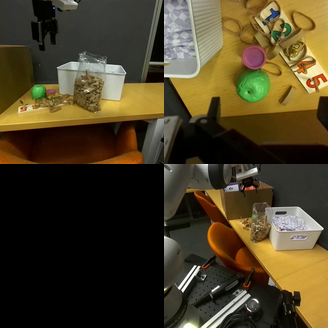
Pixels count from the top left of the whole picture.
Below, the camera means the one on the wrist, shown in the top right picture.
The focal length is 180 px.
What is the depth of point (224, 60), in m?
0.457
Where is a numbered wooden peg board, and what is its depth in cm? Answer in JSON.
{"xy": [311, 75], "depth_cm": 40.9}
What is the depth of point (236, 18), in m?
0.404
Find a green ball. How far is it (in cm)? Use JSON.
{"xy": [252, 85], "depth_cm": 38.8}
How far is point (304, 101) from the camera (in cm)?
45.1
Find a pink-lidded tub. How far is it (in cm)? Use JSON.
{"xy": [254, 57], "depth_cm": 37.8}
